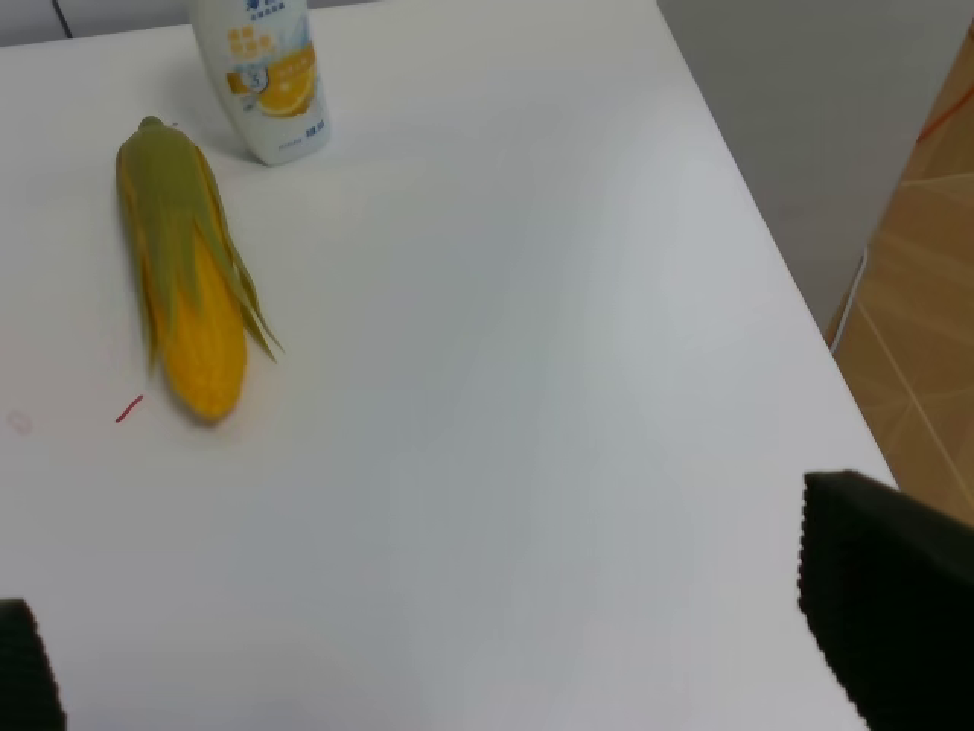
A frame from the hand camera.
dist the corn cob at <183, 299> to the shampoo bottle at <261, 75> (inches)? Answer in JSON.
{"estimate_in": 5.0}
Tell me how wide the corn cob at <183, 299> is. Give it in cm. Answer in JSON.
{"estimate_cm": 4.7}
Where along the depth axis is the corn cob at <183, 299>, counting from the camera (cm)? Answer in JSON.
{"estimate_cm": 41.4}
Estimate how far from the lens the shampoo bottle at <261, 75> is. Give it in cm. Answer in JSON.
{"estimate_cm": 46.3}
